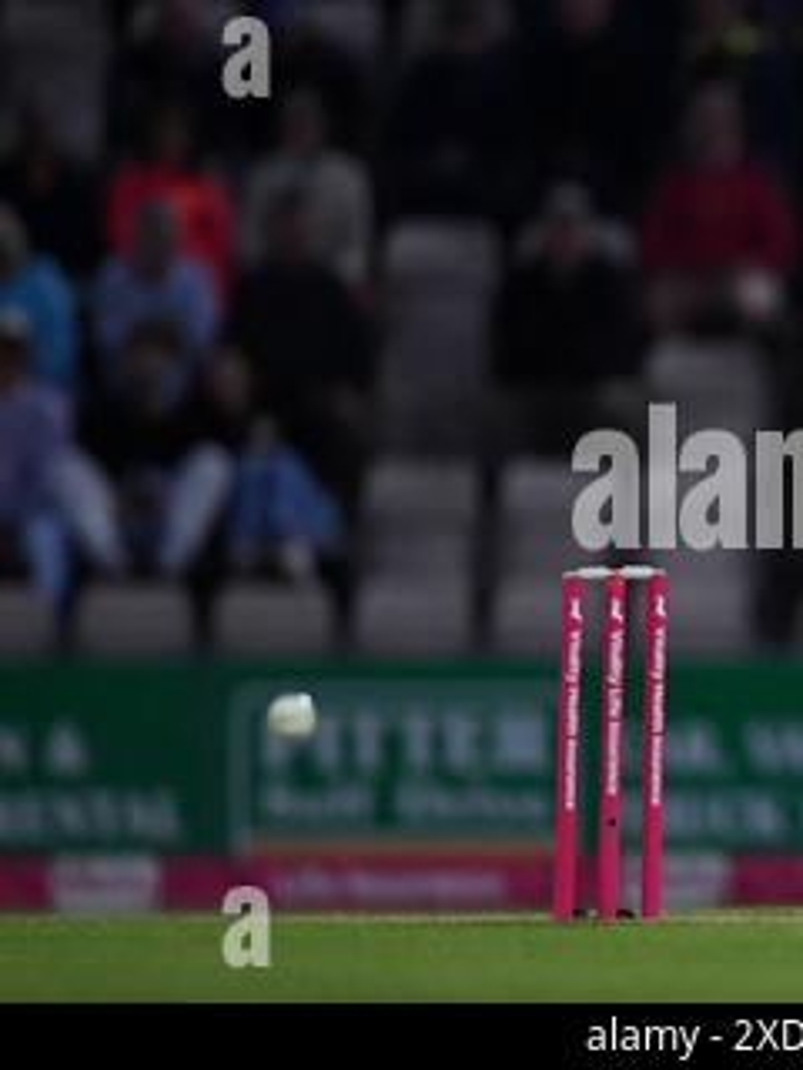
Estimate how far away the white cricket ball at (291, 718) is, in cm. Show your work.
Endpoints: (266, 715), (318, 715)
True span ≈ 14.8 cm
Span in pixels = 318 - 266 = 52 px
Focal length ≈ 4540 px
Depth = focal length * true span / span in pixels = 4540 * 14.8 / 52 = 1292.2 cm
